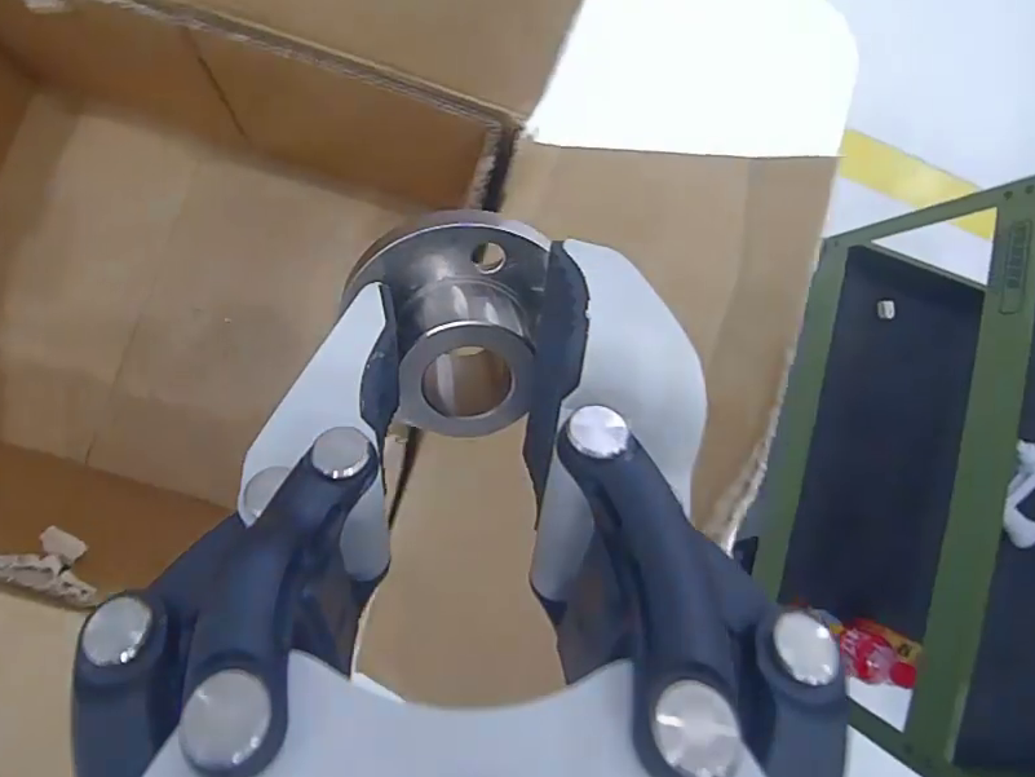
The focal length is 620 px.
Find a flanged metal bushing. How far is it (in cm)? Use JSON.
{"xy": [461, 278], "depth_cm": 13.2}
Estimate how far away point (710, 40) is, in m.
0.453
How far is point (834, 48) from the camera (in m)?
0.465
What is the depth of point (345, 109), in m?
0.302
